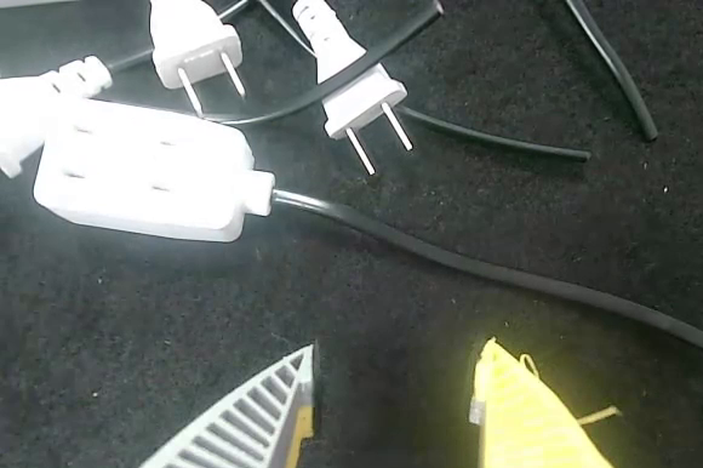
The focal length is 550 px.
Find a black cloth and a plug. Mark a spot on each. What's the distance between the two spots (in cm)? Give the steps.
Black cloth: at (127, 330), depth ≈ 15.4 cm
Plug: at (198, 47), depth ≈ 15.0 cm
Gap across the image ≈ 8.0 cm
Depth gap = 15.4 - 15.0 = 0.4 cm
Straight-line distance = √(gap across the image² + depth gap²) = √(8.0² + 0.4²) = 8.0 cm
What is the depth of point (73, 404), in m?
0.150
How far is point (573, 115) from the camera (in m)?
0.170
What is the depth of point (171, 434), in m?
0.151
